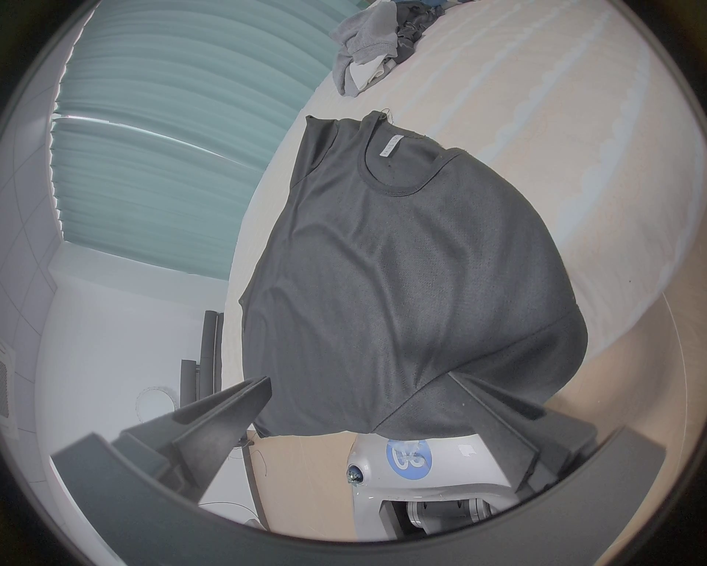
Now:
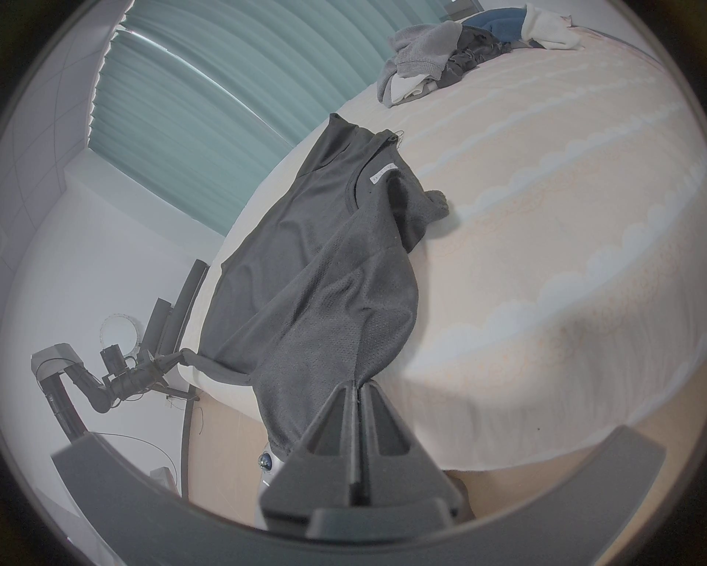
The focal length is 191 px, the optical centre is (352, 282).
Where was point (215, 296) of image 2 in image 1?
[246, 331]
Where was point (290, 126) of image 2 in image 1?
[250, 153]
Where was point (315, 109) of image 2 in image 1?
[269, 129]
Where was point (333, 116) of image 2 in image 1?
[309, 118]
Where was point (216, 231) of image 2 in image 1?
[215, 278]
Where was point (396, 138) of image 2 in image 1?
[385, 116]
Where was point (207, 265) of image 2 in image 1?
[218, 313]
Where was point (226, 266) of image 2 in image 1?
[245, 300]
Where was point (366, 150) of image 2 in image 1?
[361, 135]
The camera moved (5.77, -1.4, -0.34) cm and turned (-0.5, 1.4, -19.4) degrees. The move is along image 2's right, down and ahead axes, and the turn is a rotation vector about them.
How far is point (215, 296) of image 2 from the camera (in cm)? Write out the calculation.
Match in image 1: (246, 331)
Lens distortion: too large to triangulate
Estimated depth ≈ 47.5 cm
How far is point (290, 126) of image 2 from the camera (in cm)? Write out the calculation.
Match in image 1: (250, 153)
Lens distortion: too large to triangulate
Estimated depth ≈ 122.7 cm
